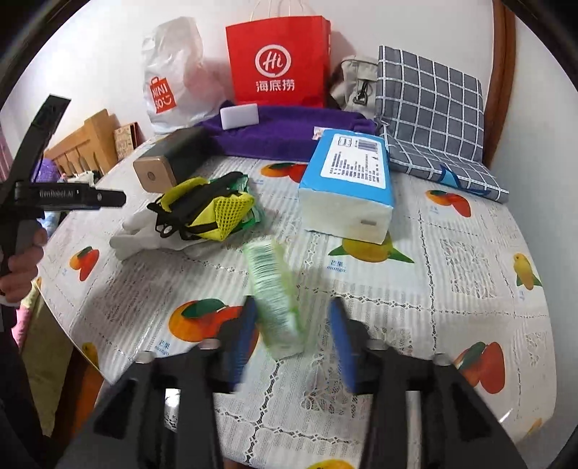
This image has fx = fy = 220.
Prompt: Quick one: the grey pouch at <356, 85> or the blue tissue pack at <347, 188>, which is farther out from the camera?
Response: the grey pouch

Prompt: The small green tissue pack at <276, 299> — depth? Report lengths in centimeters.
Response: 12 cm

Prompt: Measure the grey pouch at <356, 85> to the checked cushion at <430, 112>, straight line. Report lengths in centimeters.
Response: 18 cm

